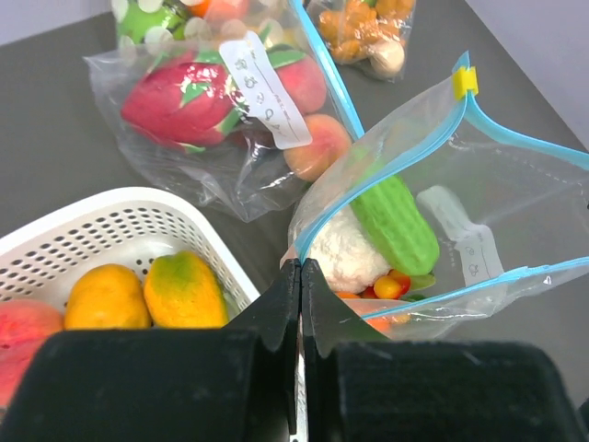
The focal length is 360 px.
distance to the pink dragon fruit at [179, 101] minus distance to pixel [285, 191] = -0.065 m
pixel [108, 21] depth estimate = 0.439 m
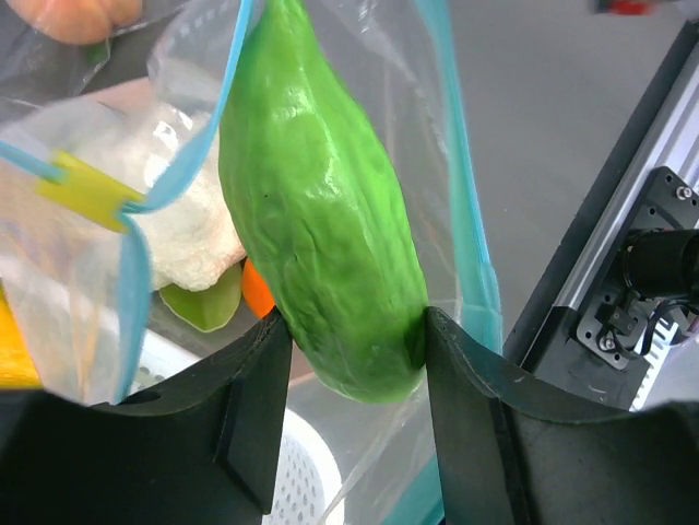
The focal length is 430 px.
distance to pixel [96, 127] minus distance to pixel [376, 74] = -0.150 m
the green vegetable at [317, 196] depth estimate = 0.102 m
